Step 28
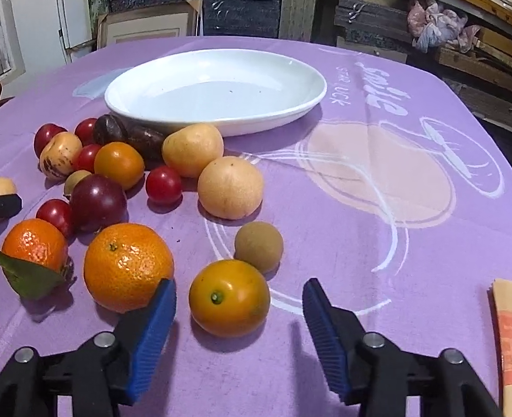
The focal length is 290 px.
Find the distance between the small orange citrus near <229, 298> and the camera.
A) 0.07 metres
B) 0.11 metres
B
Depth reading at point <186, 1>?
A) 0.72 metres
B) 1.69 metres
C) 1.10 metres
C
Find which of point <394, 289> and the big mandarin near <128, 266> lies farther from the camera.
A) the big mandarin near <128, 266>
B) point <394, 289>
B
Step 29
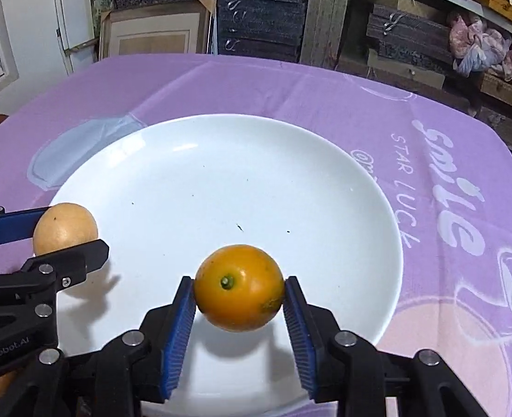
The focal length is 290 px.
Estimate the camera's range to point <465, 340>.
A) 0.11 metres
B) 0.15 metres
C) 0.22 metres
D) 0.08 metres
B
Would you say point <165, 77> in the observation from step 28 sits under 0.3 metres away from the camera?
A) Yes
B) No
B
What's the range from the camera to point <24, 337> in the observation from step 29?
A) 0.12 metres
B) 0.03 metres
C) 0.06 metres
C
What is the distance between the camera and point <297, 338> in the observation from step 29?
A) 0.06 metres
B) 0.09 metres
B
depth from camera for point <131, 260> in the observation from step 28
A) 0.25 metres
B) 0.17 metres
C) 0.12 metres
C
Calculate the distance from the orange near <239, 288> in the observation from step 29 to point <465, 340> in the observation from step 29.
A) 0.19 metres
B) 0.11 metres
A
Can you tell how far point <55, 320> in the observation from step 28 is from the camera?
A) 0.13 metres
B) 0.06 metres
A
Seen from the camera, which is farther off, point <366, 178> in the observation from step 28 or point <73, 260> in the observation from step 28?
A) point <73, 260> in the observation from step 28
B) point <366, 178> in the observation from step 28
B
